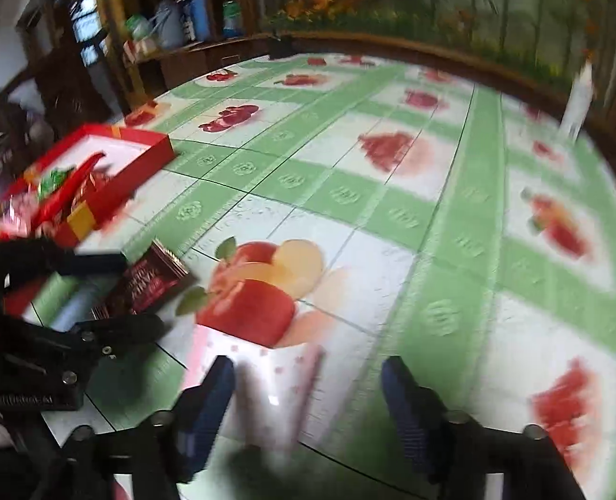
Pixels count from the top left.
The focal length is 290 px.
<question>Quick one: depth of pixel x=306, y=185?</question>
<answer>Looks like 23.5 centimeters.</answer>
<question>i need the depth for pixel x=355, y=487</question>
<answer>It's roughly 9.7 centimeters from the lens.</answer>
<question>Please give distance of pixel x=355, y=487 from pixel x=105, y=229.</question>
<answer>I get 27.2 centimeters.</answer>
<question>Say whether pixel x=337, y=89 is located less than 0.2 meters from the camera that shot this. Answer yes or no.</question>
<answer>No.</answer>
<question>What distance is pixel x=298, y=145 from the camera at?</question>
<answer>I'd say 28.1 centimeters.</answer>
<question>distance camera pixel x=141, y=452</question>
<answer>5.3 centimeters or so.</answer>
